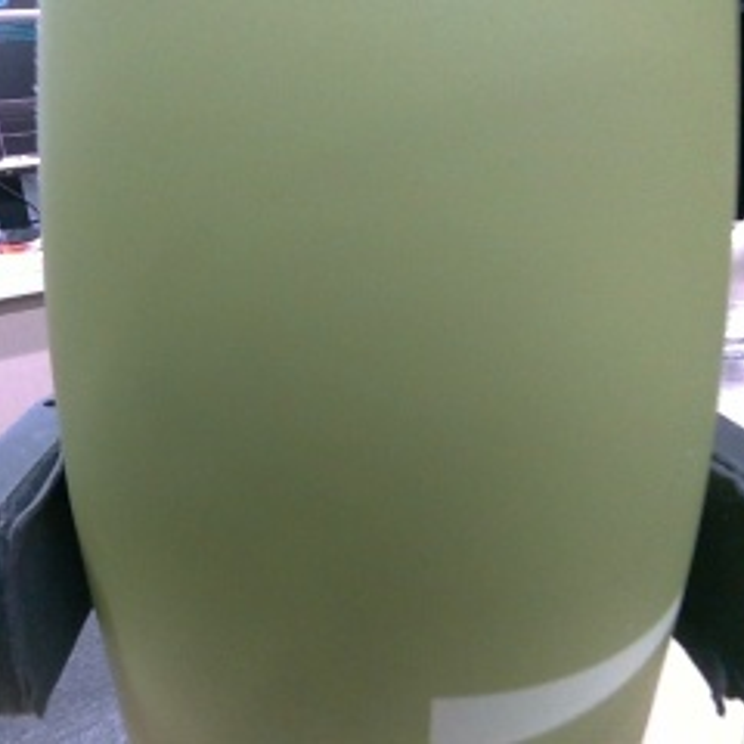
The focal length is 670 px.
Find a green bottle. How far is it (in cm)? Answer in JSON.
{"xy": [392, 199], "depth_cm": 4.7}
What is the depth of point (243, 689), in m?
0.064
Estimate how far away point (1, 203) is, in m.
1.740
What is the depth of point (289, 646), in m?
0.061
